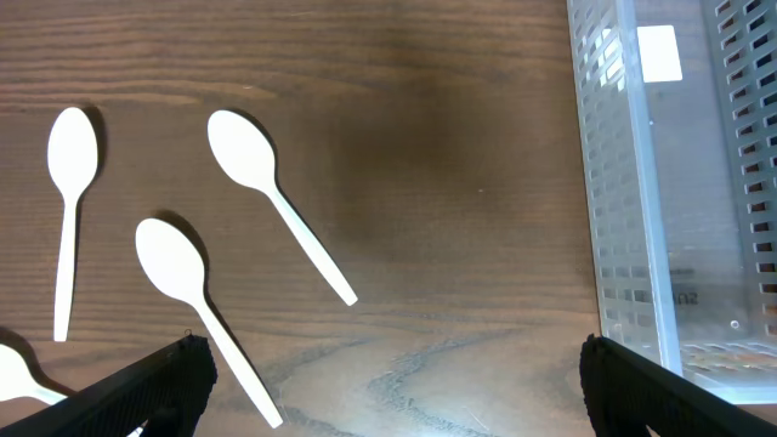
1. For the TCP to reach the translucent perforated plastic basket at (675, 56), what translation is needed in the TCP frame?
Right 8 inches / up 2 inches / forward 10 inches.
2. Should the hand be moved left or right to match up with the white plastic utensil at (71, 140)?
Left.
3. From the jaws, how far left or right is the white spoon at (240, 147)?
Left 4 inches.
